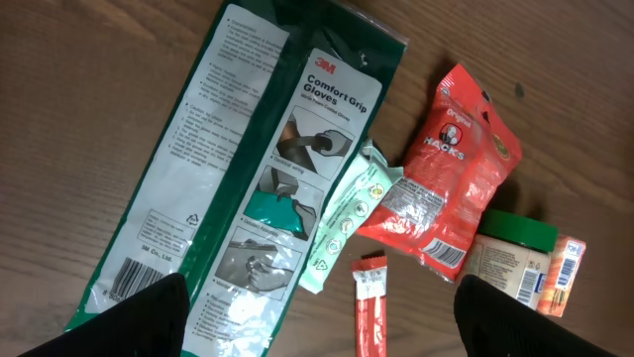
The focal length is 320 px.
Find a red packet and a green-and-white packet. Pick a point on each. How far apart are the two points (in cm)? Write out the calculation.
Red packet: pixel (369, 268), depth: about 28.6 cm
Green-and-white packet: pixel (369, 178), depth: about 25.5 cm
Difference in the image plane: about 7.9 cm
Depth difference = 28.6 - 25.5 = 3.1 cm
Straight-line distance = sqrt(difference in the image plane^2 + depth difference^2) = sqrt(7.9^2 + 3.1^2) = 8.5 cm
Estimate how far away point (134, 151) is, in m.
0.229
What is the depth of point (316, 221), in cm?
23.6
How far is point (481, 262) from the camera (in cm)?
27.6
